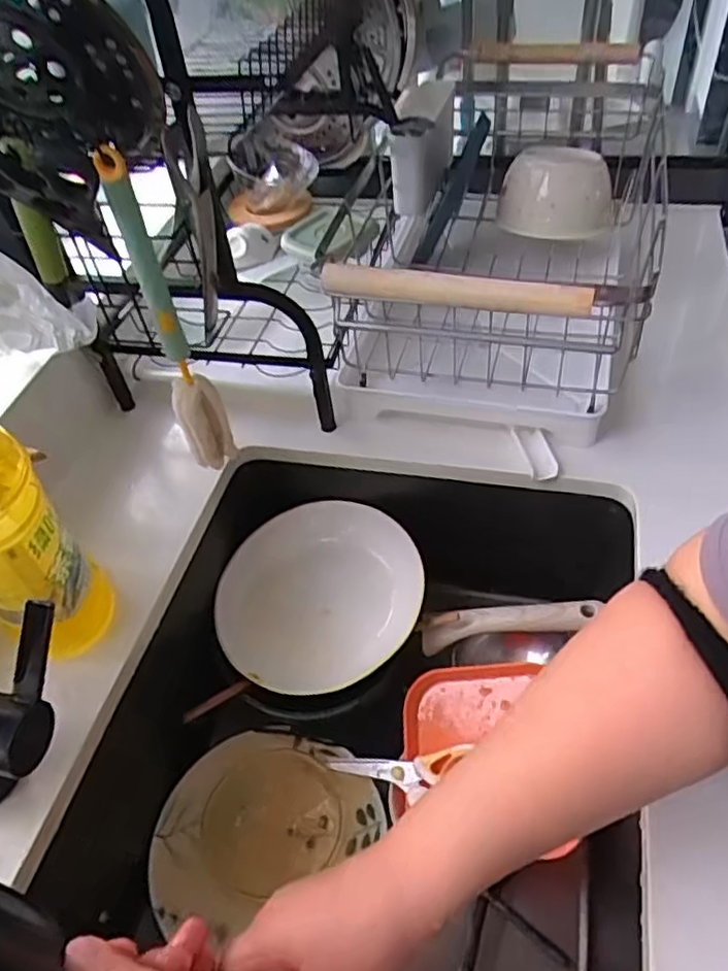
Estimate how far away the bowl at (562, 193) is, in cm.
72.8
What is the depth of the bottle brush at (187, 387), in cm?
51.6
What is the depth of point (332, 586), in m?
0.622
